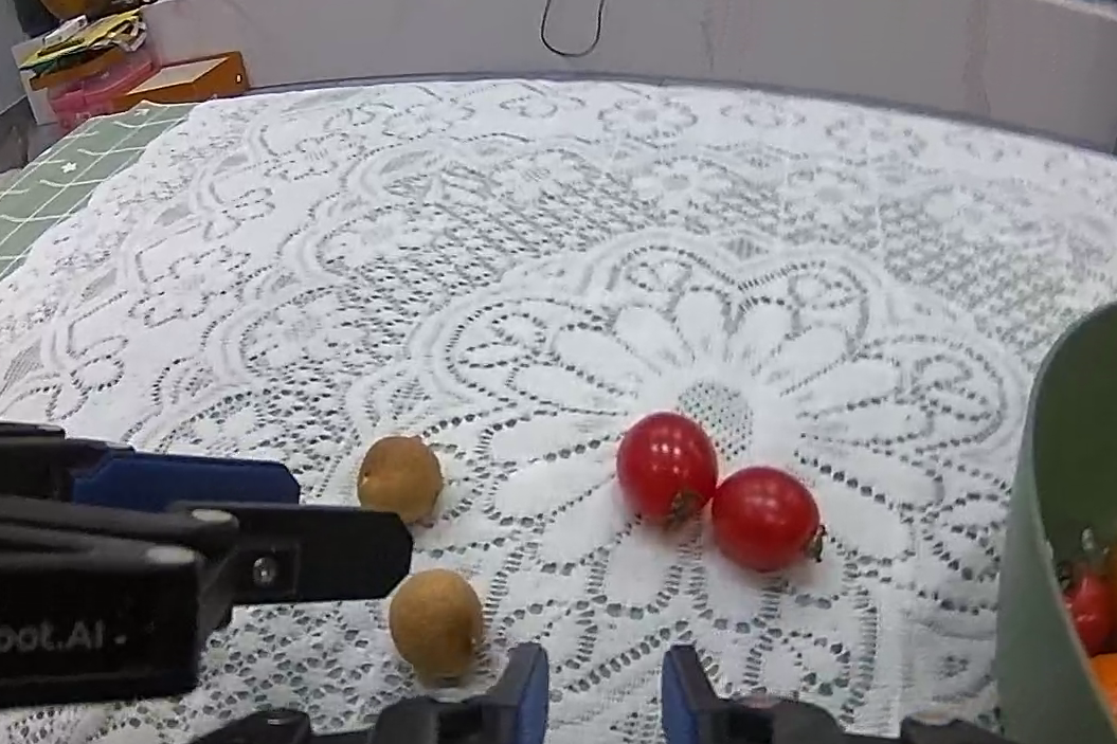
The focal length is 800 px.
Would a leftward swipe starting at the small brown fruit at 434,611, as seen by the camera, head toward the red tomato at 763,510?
no

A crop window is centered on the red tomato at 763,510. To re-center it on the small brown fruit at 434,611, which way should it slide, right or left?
left

